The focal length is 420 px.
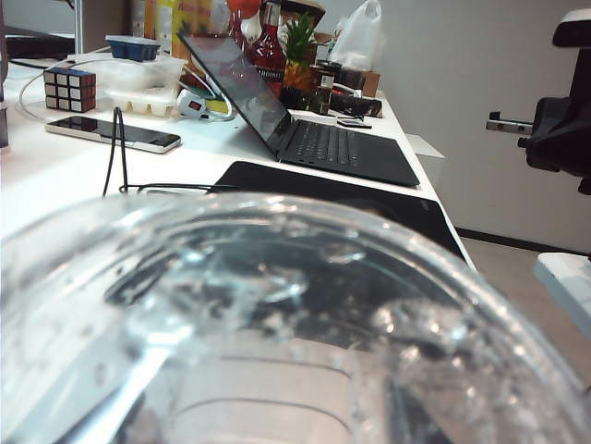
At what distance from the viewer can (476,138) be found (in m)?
2.036

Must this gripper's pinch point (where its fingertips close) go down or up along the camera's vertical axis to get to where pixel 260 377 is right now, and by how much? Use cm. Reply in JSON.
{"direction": "down", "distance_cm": 3.8}

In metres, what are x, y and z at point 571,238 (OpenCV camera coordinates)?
(1.392, 0.078, 2.191)

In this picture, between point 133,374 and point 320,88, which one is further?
point 320,88

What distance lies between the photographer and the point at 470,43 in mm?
1872

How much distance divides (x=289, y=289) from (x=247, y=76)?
0.541m

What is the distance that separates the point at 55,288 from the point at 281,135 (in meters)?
0.498

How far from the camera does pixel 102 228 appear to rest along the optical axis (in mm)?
353

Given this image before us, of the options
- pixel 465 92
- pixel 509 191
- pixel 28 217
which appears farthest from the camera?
pixel 509 191

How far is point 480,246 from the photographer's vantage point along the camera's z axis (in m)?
2.230

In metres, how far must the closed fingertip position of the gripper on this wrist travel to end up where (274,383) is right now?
0.118

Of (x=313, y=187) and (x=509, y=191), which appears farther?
(x=509, y=191)

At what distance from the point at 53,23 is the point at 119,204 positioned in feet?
4.455

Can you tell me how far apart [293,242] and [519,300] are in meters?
1.682

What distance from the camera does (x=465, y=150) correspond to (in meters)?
2.064

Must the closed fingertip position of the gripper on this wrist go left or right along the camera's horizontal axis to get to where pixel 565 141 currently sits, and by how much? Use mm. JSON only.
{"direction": "right", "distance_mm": 205}

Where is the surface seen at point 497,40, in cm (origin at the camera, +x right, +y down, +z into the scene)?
(85.4, -80.5, 185.7)

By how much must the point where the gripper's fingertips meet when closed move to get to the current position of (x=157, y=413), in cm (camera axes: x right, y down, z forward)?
(-5.2, 4.3, 8.3)

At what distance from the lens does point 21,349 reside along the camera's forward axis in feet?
0.724

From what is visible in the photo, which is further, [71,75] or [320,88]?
[320,88]

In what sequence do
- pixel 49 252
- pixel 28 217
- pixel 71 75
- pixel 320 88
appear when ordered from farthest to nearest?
pixel 320 88 → pixel 71 75 → pixel 28 217 → pixel 49 252

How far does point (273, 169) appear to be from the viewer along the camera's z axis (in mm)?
574

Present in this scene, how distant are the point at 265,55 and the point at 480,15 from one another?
54.33 inches

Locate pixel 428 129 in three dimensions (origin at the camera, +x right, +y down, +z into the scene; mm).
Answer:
(609, -452, 2039)

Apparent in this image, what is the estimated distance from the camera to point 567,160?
0.322 metres

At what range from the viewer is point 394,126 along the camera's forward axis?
1.124 m

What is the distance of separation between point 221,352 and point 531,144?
10.55 inches
